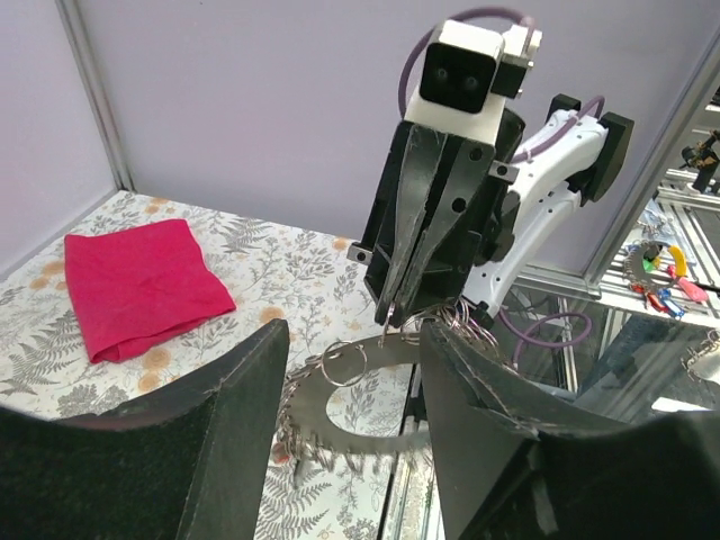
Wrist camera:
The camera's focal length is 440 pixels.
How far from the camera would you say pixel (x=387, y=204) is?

Roughly 274 millimetres

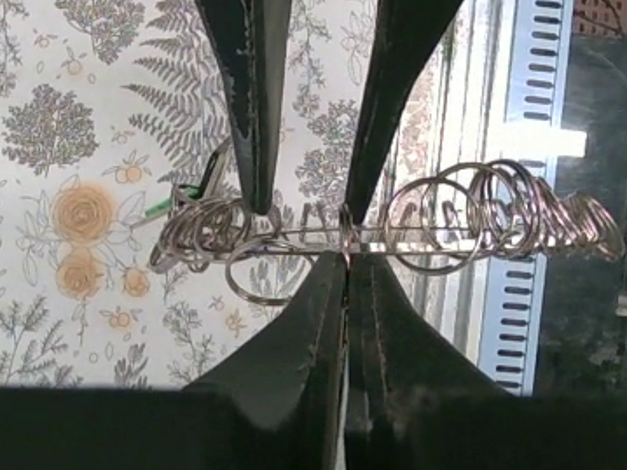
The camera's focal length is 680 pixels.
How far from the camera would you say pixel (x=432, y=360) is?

Roughly 86 millimetres

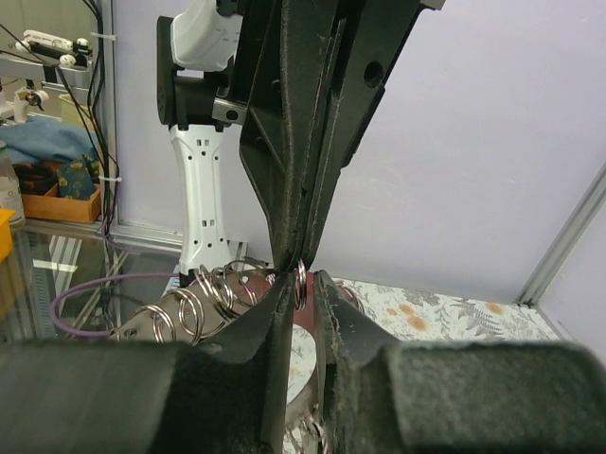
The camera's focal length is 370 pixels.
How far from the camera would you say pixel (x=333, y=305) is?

Roughly 104 millimetres

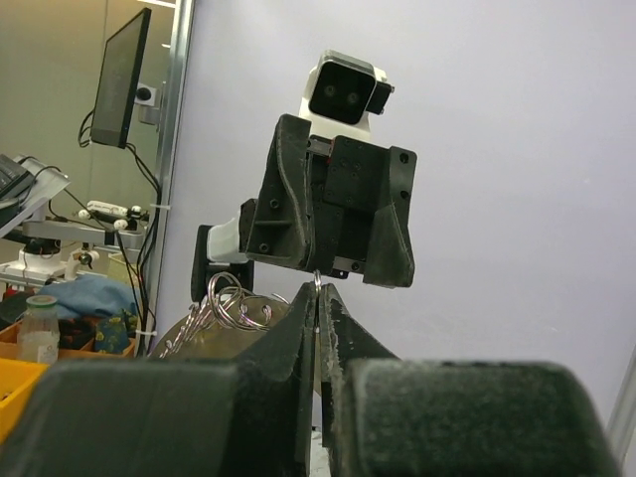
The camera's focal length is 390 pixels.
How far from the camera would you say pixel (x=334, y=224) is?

Roughly 275 millimetres

